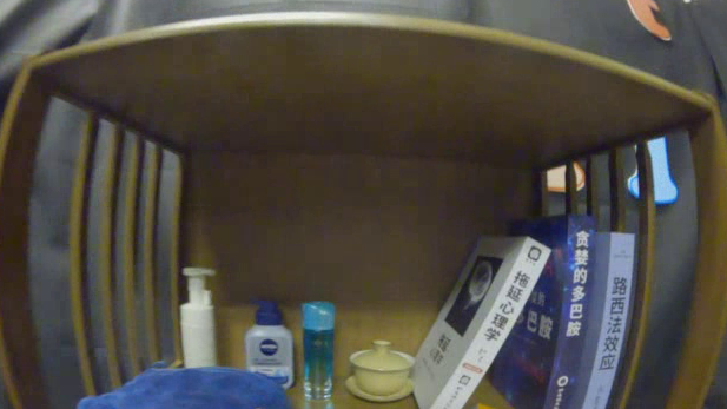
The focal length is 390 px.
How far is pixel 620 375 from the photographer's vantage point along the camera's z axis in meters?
0.295

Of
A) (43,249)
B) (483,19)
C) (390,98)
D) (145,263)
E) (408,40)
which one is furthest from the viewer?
(483,19)

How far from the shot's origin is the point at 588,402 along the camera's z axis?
0.968 feet

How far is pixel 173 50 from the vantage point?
0.238m

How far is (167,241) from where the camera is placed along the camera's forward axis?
0.488 metres

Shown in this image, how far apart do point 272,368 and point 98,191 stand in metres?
0.319

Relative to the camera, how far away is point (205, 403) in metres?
0.282

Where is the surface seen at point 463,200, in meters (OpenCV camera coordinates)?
(0.147, -0.009, 0.559)

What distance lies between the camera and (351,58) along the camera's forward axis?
0.272 metres

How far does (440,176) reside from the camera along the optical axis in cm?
56.2

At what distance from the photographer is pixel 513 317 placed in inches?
14.19

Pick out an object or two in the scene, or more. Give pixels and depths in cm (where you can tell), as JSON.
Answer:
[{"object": "lidded teacup", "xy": [382, 370], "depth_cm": 40.3}, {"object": "white pump bottle", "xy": [197, 318], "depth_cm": 42.8}, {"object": "clear blue bottle", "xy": [317, 347]}]

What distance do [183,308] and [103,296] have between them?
5.53 inches

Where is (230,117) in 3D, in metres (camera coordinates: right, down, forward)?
(-0.141, -0.112, 0.389)

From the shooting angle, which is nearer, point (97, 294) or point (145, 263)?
point (97, 294)

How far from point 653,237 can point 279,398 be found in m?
0.423

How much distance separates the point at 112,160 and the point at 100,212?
59 mm

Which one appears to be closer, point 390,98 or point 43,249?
point 390,98
